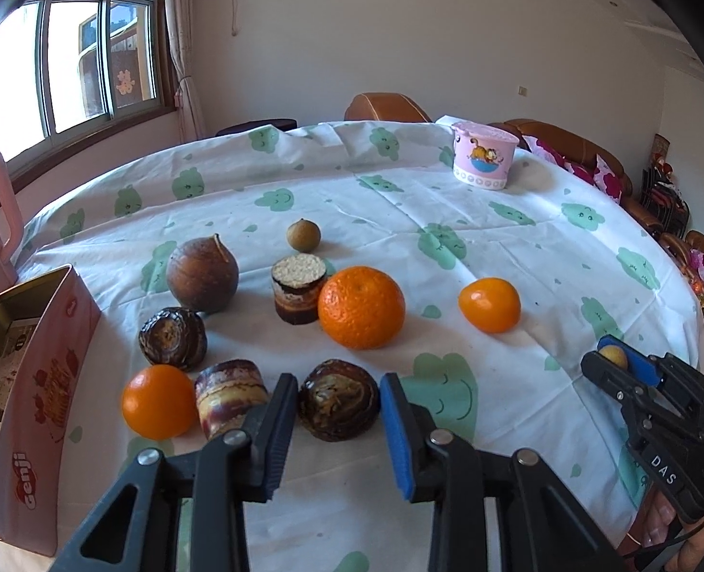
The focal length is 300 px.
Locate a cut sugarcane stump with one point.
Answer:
(299, 290)

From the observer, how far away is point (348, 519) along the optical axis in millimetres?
88

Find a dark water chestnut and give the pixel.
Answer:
(338, 407)

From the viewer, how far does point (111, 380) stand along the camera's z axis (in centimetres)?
12.7

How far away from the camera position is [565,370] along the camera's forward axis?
0.465 feet

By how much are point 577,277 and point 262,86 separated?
8.280 ft

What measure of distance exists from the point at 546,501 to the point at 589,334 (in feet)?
0.60

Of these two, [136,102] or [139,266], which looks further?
[136,102]

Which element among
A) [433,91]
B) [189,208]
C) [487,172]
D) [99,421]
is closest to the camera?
[99,421]

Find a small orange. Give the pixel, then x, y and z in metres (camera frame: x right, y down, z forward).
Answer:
(158, 402), at (-0.082, 0.049, 0.098)

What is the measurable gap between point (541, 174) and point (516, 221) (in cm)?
16.0

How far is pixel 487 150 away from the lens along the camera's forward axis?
341mm

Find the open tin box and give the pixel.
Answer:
(35,393)

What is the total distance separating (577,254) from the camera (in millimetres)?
258

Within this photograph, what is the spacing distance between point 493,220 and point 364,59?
92.43 inches

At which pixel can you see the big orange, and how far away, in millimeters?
(362,307), 141 millimeters

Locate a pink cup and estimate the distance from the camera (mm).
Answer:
[484, 155], 348 mm

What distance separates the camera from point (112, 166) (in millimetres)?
1112

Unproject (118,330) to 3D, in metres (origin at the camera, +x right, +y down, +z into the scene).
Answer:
(-0.165, 0.029, 0.158)

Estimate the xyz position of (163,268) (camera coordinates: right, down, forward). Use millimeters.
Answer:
(-160, -18, 212)

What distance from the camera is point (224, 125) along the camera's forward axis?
205.5 centimetres

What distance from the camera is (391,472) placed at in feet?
0.34
